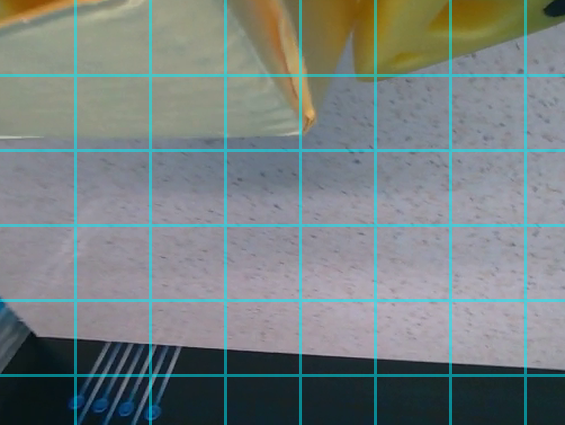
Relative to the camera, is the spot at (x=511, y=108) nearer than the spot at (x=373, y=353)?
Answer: Yes.
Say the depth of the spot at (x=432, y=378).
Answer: Roughly 0.440 meters.
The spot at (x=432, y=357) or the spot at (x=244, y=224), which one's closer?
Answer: The spot at (x=244, y=224).
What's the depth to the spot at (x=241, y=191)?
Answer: Roughly 0.352 meters.
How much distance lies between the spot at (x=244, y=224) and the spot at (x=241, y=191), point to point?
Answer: Roughly 0.038 meters.
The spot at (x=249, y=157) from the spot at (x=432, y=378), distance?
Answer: Roughly 0.293 meters.
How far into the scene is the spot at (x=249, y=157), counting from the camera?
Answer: Roughly 0.328 meters.
